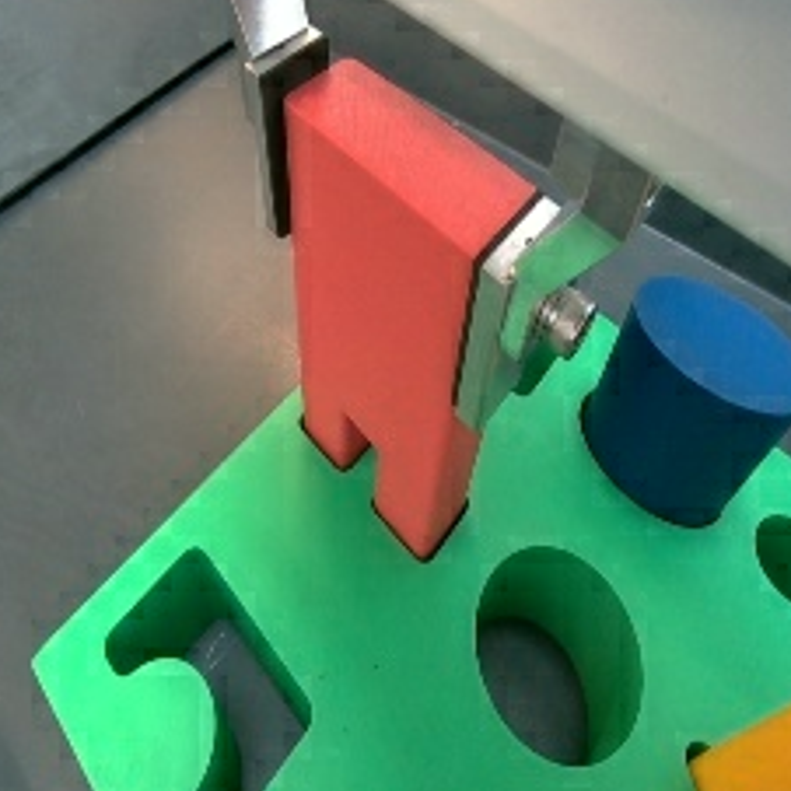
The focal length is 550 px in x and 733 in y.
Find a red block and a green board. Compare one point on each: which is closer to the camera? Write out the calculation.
Red block: pixel (393, 211), depth ≈ 11.6 cm
Green board: pixel (677, 638), depth ≈ 17.5 cm
Depths: 11.6 < 17.5
Closer to the camera: red block
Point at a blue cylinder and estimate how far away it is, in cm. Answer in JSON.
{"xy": [694, 386], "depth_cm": 16.3}
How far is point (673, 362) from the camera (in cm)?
16.5
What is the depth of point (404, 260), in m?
0.12
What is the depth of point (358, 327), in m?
0.15
